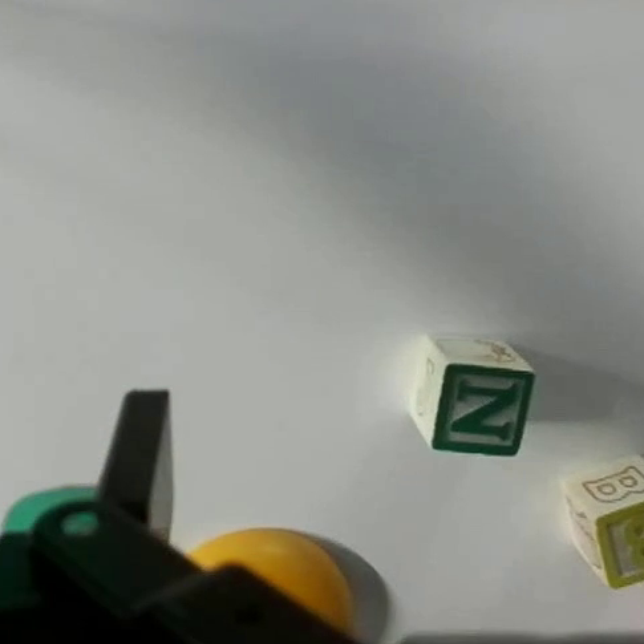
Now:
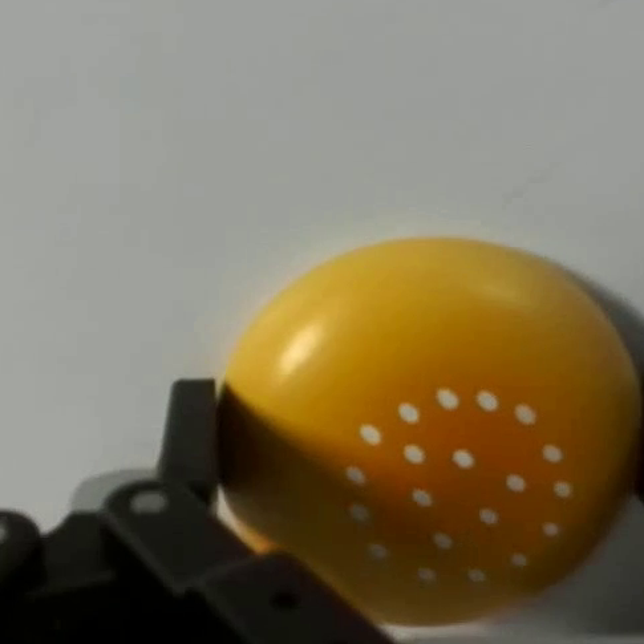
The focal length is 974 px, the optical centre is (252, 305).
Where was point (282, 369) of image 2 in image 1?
hidden
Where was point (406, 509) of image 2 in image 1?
out of view
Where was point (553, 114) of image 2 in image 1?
[274, 475]
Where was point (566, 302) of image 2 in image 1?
[301, 553]
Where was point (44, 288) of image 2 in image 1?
hidden
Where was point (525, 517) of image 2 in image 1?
out of view
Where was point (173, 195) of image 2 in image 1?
hidden
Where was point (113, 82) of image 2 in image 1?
hidden
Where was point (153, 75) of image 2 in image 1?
hidden
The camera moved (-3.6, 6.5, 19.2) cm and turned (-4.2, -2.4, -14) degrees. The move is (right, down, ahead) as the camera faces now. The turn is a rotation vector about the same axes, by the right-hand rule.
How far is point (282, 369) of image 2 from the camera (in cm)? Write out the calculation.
In image 1: hidden, so can't triangulate
Estimated depth ~ 15.1 cm
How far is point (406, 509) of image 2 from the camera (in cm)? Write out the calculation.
In image 1: out of view, so can't triangulate
Estimated depth ~ 15.2 cm
